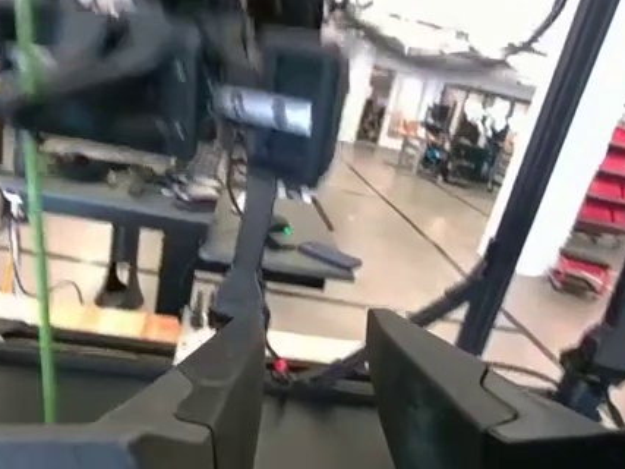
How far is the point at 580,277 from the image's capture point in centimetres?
406.4

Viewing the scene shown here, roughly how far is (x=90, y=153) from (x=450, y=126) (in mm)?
5377

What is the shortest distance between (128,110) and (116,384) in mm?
555

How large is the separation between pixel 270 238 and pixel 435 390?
42.89 inches

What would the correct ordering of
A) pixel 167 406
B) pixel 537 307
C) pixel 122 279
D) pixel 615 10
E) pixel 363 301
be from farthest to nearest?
pixel 537 307, pixel 363 301, pixel 122 279, pixel 615 10, pixel 167 406

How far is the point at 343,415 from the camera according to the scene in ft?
2.283

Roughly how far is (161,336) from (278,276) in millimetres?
346

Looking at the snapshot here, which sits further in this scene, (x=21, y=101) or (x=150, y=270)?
(x=150, y=270)

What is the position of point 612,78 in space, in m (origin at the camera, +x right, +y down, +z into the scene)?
(2.268, -1.182, 3.785)

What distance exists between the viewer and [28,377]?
1.978 feet

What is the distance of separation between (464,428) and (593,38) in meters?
0.691

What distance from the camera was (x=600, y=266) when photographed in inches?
159.96

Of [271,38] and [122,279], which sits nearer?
[271,38]

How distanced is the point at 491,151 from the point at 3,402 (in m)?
6.150

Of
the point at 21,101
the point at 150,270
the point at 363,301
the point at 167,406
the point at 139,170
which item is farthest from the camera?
the point at 363,301

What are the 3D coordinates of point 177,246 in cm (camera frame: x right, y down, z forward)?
(-29.4, 2.7, 101.2)

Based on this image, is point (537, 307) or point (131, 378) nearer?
point (131, 378)

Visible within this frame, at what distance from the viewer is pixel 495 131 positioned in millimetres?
5906

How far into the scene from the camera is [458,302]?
714 millimetres

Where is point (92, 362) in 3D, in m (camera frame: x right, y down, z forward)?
(-0.316, 0.184, 0.653)

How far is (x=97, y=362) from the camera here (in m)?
0.655

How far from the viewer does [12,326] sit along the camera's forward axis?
668 millimetres

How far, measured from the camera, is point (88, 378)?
2.074 ft
